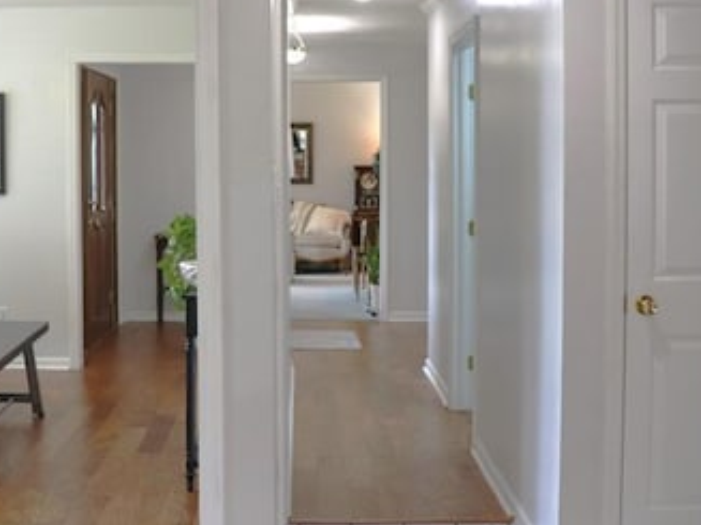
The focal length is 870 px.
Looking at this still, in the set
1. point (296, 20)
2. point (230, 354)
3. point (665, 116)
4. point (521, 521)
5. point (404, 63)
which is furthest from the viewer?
point (404, 63)

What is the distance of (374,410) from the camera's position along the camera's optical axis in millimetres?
5060

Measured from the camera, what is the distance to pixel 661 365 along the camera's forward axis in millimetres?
2968

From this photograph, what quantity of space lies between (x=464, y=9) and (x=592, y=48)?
1758 millimetres

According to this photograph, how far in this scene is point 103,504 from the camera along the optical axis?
11.8 feet

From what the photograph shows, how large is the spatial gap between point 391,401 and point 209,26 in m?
3.46

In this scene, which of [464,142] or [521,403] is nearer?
[521,403]

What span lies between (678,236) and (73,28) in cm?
407

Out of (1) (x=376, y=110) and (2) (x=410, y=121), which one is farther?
(1) (x=376, y=110)

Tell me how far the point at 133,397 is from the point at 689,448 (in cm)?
321

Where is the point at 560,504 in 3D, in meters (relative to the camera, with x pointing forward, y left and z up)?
(2.99, -0.68, -0.79)

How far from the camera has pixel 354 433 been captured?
4.60m

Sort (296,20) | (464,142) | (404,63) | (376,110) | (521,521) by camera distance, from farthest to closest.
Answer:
1. (376,110)
2. (404,63)
3. (296,20)
4. (464,142)
5. (521,521)

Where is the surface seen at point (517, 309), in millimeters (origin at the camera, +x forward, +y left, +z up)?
(3494, -648, -179)

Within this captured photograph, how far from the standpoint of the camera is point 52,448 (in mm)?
4240

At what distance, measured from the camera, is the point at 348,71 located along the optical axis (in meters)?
7.51

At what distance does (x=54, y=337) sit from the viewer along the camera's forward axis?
5.74m

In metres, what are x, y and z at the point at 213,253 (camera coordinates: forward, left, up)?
(2.20, 0.35, 0.02)

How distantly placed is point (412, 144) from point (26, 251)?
351 centimetres

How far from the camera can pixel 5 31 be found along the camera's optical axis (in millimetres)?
5401

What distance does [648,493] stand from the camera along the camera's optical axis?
3010 millimetres

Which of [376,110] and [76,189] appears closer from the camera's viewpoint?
[76,189]

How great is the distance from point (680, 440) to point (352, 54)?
522cm
